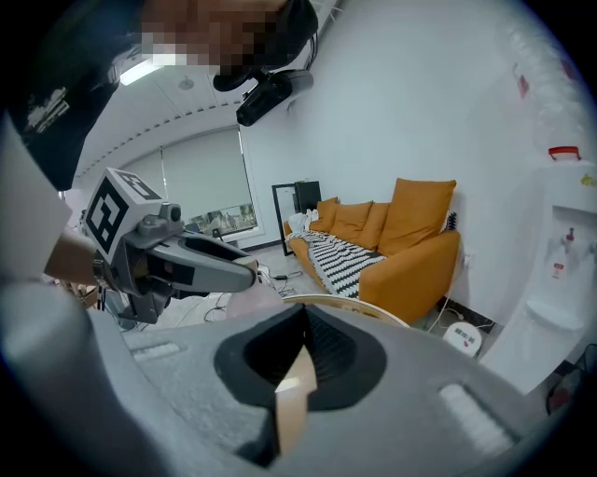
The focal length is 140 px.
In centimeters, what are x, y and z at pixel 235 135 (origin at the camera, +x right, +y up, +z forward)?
(-143.0, 209.7, 243.0)

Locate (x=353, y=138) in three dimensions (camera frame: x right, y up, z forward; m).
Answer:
(0.490, 0.955, 1.187)

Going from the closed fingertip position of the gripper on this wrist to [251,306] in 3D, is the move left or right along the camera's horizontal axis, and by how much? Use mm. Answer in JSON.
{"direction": "left", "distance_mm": 48}

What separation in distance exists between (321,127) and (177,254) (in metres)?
2.184

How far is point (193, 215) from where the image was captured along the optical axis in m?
2.531

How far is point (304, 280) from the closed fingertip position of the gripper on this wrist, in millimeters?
1420

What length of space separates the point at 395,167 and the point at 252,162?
2551mm

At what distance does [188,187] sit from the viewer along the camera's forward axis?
238.1 cm

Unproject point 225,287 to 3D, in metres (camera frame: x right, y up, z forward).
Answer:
(-0.076, -0.052, 0.122)

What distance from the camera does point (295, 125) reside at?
2.494 meters

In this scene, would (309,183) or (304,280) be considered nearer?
(304,280)

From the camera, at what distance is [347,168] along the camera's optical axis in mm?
1421

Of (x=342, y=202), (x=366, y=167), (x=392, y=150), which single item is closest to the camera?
(x=392, y=150)

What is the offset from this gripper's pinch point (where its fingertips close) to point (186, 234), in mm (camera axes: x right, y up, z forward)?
(-153, 54, 53)

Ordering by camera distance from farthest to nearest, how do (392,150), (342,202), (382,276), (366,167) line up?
(342,202), (366,167), (392,150), (382,276)

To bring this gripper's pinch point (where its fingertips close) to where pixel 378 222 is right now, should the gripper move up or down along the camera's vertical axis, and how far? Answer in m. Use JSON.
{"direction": "up", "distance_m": 0.144}

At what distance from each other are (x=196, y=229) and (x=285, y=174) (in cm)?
211.7

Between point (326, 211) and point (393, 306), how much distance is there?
143.8 cm

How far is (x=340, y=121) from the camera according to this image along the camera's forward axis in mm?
1273

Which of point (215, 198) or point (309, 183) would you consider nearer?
point (309, 183)

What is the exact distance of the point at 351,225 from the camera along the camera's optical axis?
1207 millimetres

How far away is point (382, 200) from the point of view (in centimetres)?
107.3

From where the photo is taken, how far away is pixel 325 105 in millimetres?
1404

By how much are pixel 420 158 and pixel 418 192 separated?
23.8cm

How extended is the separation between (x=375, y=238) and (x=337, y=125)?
134.2 cm

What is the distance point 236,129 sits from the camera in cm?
240.6

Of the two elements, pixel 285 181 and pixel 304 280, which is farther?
pixel 285 181
